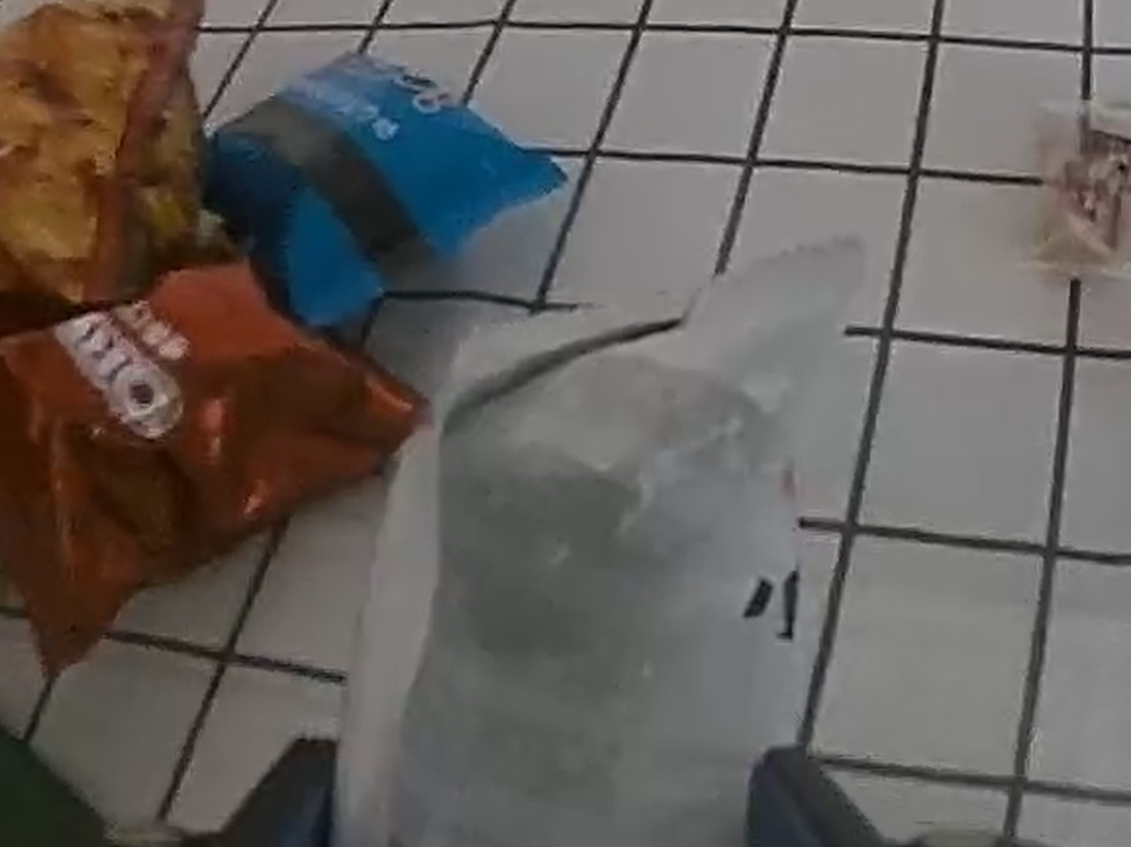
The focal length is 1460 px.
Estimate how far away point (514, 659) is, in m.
0.13
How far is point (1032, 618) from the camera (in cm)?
24.9
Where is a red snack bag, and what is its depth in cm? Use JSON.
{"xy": [114, 446], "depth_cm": 25.6}
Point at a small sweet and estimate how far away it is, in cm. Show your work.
Location: (353, 171)
Opposite edges: (247, 249), (464, 108)
Size in pixels = √((464 - 247)² + (249 - 108)²) = 259 px
True size ≈ 5.7 cm
Distance from the camera = focal length × true size / size in pixels = 1460 × 5.7 / 259 = 32.1 cm
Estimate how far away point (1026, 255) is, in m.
0.30
